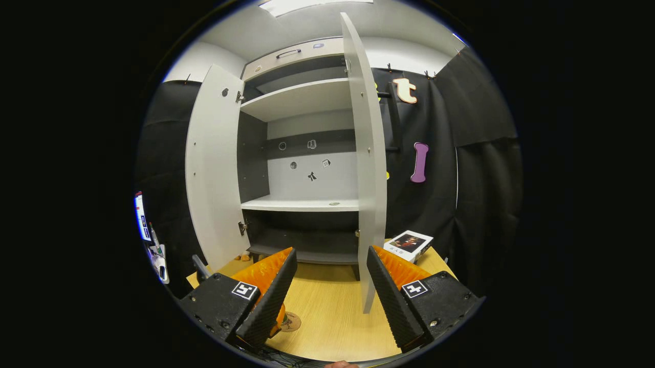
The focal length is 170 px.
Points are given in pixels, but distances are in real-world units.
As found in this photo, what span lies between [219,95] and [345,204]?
66.6 cm

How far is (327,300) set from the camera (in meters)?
0.422

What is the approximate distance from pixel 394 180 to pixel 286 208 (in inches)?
25.81

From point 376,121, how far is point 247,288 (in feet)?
0.770

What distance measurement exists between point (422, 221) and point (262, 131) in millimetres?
1181

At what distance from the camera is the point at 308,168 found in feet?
2.561

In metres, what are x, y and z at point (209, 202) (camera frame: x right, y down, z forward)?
(-0.410, 0.057, 0.446)

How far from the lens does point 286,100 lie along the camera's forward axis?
0.542m

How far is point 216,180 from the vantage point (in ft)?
1.585

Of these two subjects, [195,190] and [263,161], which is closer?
[195,190]

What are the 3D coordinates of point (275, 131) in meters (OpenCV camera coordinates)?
(-0.284, -0.341, 0.789)

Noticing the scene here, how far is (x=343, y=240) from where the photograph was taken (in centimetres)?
68.5

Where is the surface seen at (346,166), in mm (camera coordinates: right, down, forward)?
(81, -111, 729)

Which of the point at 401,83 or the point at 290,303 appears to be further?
the point at 401,83

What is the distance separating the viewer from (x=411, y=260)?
0.463 metres

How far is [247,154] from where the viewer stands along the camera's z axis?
0.660 m

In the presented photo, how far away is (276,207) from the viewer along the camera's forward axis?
1.868 feet

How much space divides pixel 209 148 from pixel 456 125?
1.440 m

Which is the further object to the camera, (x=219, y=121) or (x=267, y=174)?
(x=267, y=174)

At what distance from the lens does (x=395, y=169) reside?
2.929 feet

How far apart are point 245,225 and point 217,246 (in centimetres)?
18.7
